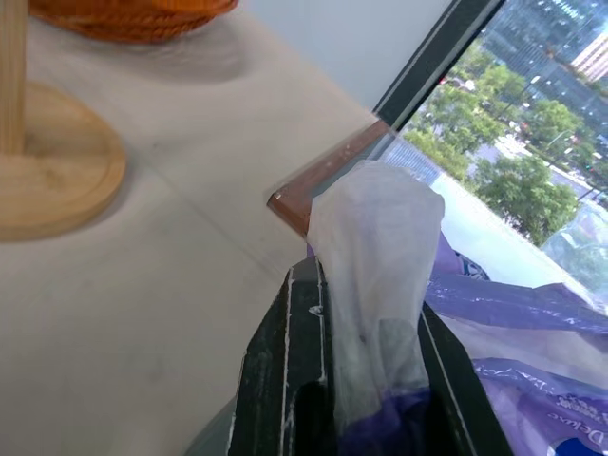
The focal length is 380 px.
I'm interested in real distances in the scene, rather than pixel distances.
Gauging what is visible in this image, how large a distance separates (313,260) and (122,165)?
18.7cm

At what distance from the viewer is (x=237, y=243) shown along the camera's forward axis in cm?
24.5

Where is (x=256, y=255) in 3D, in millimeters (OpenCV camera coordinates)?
(-28, 18, 246)

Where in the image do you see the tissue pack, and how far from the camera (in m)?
[380,285], 0.068 m

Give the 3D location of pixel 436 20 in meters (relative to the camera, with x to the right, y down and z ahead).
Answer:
(0.268, -0.405, 0.725)

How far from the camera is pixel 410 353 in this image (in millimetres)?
61

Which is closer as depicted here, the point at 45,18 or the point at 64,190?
the point at 64,190

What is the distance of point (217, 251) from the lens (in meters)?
0.233

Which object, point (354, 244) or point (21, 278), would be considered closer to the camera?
point (354, 244)

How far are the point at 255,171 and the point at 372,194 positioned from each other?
22.8 centimetres

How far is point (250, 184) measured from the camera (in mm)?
292

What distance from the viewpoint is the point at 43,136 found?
20.9cm

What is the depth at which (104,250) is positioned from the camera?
197 mm

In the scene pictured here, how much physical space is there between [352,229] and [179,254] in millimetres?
161

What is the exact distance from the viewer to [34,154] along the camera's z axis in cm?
19.9

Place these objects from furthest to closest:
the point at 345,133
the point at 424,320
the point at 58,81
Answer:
the point at 345,133 → the point at 58,81 → the point at 424,320

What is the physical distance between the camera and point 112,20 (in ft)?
0.961

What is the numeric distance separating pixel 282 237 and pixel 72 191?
0.133 metres
